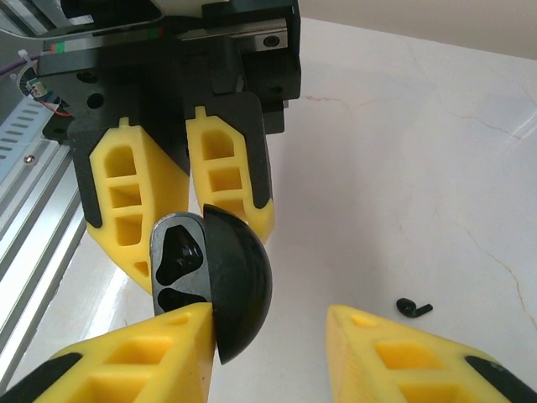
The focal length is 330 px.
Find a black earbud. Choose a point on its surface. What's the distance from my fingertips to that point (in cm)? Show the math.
Where the fingertips would meet: at (271, 319), depth ≈ 9.4 cm
Black earbud: at (407, 306), depth ≈ 28.5 cm
Forward = object depth - fingertip depth = 28.5 - 9.4 = 19.1 cm
Right of the fingertips ≈ 12.2 cm
Down from the fingertips ≈ 5.9 cm
Straight-line distance = sqrt(forward^2 + right^2 + down^2) = sqrt(19.1^2 + 12.2^2 + 5.9^2) = 23.4 cm
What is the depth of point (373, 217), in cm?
33.8
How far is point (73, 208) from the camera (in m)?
0.310
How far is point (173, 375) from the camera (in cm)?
5.7
